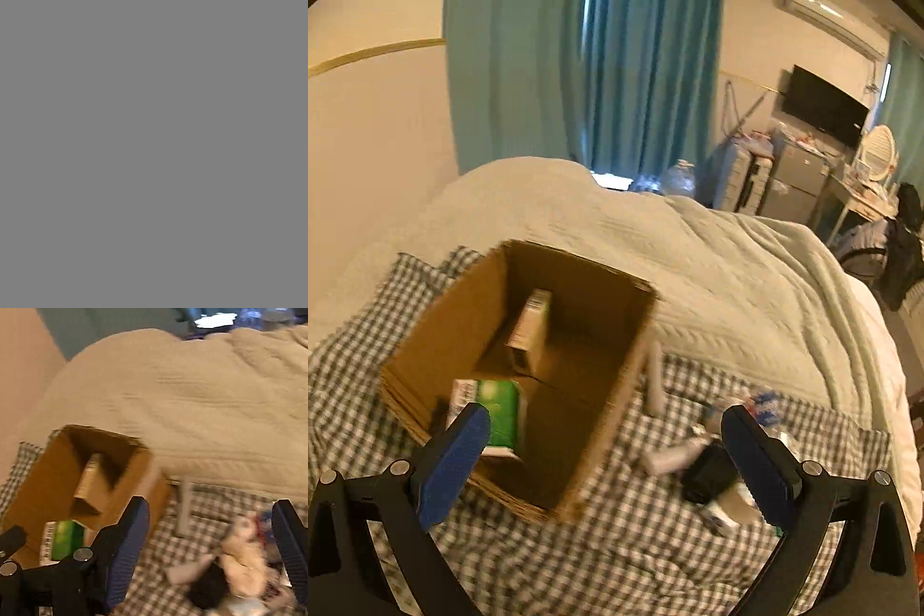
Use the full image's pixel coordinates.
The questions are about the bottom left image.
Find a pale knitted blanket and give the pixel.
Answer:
[298, 412]

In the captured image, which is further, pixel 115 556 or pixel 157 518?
pixel 157 518

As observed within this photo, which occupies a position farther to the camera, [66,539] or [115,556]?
[66,539]

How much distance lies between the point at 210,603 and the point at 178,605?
5.0 cm

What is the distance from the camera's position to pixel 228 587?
0.334 m

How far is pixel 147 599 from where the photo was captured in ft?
1.229

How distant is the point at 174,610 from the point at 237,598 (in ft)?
0.309

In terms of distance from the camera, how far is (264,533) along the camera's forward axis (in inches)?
14.80

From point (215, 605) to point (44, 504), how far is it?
0.352 metres

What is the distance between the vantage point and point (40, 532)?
47.2 centimetres

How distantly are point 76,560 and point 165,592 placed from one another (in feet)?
1.099

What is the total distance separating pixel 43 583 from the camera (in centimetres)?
7.6

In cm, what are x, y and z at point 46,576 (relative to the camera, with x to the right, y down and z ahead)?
(-3.7, 3.8, 7.8)

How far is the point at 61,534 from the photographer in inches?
17.28

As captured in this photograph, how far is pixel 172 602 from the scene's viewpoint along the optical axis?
0.360m

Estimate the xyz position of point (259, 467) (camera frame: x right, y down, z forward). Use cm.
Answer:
(18.7, 1.2, 45.3)

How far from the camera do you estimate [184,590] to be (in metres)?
0.369

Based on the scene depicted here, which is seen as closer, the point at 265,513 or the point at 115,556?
the point at 115,556

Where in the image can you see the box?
(60, 473)
